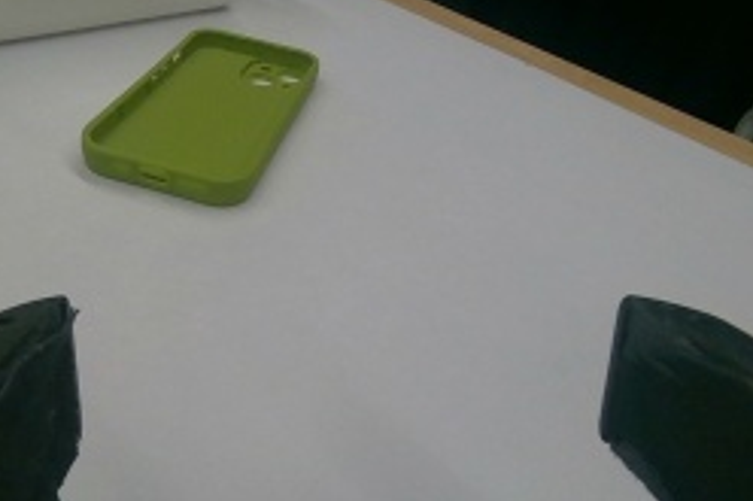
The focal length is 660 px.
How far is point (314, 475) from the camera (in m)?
0.184
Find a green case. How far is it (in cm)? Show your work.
Pixel: (180, 141)
Endpoints: (127, 91), (285, 136)
Size in the image = sqrt((285 - 127)^2 + (136 - 91)^2) = 164 px
True size: about 7.9 cm
Depth = focal length * true size / size in the image = 660 * 7.9 / 164 = 31.8 cm
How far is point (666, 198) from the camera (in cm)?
33.4
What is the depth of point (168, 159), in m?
0.290
